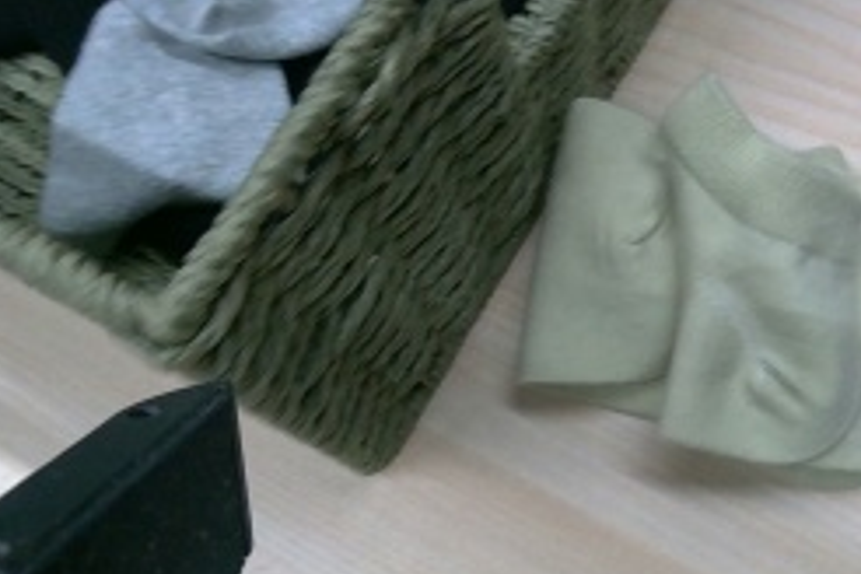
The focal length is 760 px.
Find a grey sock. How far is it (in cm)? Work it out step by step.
Location: (166, 117)
Endpoints: (121, 230), (194, 52)
Size in the image = √((194 − 121)² + (230 − 52)²) = 192 px
Actual size ≈ 6.0 cm
Distance = focal length × actual size ÷ size in the image = 760 × 6.0 ÷ 192 = 23.8 cm
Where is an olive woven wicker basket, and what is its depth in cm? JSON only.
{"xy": [316, 306], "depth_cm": 14.5}
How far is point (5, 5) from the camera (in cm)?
26.0
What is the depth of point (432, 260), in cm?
18.0
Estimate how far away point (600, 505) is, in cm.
21.2
